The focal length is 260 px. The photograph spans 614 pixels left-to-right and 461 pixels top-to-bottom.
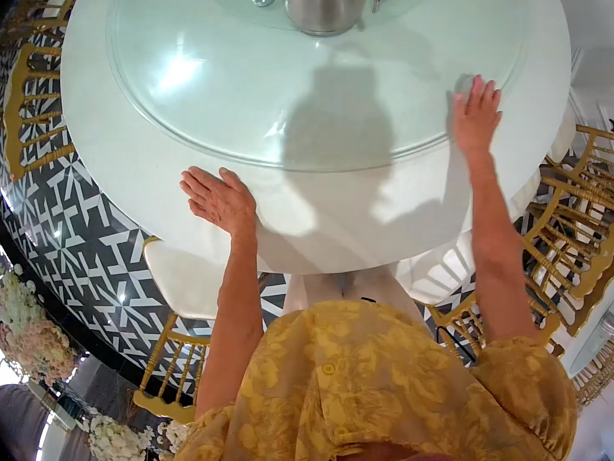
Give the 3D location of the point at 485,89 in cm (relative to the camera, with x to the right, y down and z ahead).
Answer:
(34.7, -28.4, 36.3)

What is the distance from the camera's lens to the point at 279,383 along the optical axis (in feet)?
0.791

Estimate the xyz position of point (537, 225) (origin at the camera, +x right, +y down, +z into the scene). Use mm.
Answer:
(943, -13, 744)

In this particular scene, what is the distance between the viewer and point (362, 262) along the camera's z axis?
569 millimetres

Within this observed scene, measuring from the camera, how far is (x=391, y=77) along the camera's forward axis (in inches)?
16.11

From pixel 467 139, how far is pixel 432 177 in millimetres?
116

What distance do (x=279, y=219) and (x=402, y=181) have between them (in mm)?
259

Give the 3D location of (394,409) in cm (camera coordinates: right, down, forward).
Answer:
(7.8, 17.6, 19.6)

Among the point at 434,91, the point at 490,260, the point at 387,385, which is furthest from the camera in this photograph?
the point at 434,91

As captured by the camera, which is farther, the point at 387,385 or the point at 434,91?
the point at 434,91

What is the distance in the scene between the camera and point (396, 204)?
0.504 m

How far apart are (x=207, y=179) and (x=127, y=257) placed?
1.397 meters

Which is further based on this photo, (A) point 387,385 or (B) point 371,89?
(B) point 371,89

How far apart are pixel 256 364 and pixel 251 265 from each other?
206 mm

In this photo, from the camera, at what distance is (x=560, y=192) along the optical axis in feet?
2.205

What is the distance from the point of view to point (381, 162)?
47.1 centimetres

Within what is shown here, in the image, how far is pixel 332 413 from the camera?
199mm

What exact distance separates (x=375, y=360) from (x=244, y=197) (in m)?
0.369

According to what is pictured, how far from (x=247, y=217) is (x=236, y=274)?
0.120 meters

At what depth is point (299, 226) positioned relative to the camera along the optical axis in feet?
1.734

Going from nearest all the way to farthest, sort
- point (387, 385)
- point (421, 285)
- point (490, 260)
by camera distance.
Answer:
point (387, 385) → point (490, 260) → point (421, 285)

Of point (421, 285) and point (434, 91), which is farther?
point (421, 285)

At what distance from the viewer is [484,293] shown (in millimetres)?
300
